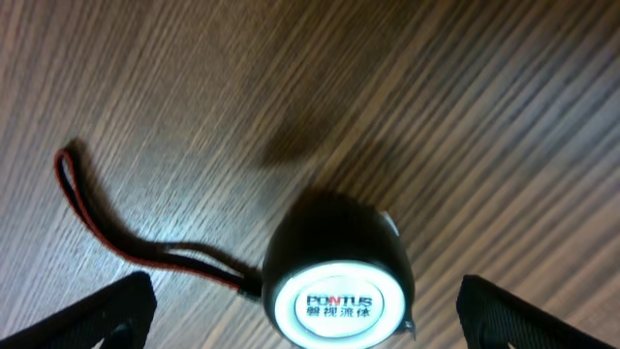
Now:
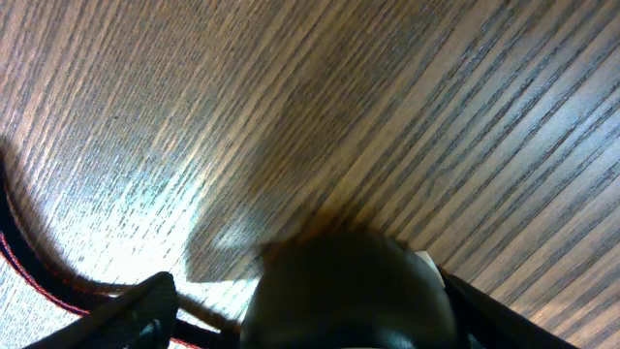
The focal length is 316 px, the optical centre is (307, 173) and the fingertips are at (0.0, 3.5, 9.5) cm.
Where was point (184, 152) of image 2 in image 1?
[214, 149]
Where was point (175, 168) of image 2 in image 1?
[207, 160]
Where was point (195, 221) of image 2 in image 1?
[222, 198]
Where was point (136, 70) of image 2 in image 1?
[178, 93]
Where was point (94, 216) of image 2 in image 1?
[147, 198]
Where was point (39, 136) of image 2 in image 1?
[107, 141]
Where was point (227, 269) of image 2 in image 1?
[246, 231]
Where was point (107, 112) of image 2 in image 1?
[157, 123]
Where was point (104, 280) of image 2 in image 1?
[156, 241]
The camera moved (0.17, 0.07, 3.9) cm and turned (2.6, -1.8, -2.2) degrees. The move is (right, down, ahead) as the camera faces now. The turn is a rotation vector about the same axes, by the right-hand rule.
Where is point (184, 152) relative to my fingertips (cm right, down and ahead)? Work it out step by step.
In image 1: (214, 149)
Lens distortion: small
Corrected for the turn = (214, 149) rotated by (-2.6, 1.8, 2.2) degrees = (226, 160)
Shift in x = 226 - 184 = 42 px
Pixels from centre = 226 - 307 = -81 px
Depth = (focal length · move right - pixels from centre · move ahead) / shift = (316 · 0.17 - (-81) · 3.9) / 42 = (53.72 - (-315.9)) / 42 = 369.62 / 42 = 8.8 cm
Right of the camera = (x - centre x) · depth / focal length = (184 - 307) · 8.8 / 316 = -3.4 cm
Down from the camera = (y - centre y) · depth / focal length = (152 - 173) · 8.8 / 316 = -0.6 cm
From the fingertips = (right, down, depth) - fingertips = (-3.4, -0.6, 8.8) - (0.0, 3.5, 9.5) = (-3.4, -4.1, -0.7) cm
Between the fingers? no
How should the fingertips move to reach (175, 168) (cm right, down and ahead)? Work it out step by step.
In image 1: (207, 160)
Lens distortion: small
Corrected for the turn = (207, 160) rotated by (-2.6, 1.8, 2.2) degrees = (218, 171)
Shift in x = 218 - 175 = 43 px
Pixels from centre = 218 - 307 = -89 px
Depth = (focal length · move right - pixels from centre · move ahead) / shift = (316 · 0.17 - (-89) · 3.9) / 43 = (53.72 - (-347.1)) / 43 = 400.82 / 43 = 9.3 cm
Right of the camera = (x - centre x) · depth / focal length = (175 - 307) · 9.3 / 316 = -3.9 cm
Down from the camera = (y - centre y) · depth / focal length = (168 - 173) · 9.3 / 316 = -0.1 cm
From the fingertips = (right, down, depth) - fingertips = (-3.9, -0.1, 9.3) - (0.0, 3.5, 9.5) = (-3.9, -3.6, -0.2) cm
Between the fingers? no
